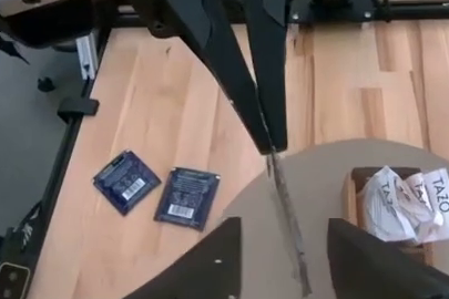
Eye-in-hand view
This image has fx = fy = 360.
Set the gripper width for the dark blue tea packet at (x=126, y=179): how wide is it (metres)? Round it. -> 0.06m
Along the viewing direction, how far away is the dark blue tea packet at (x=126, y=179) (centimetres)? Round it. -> 47cm
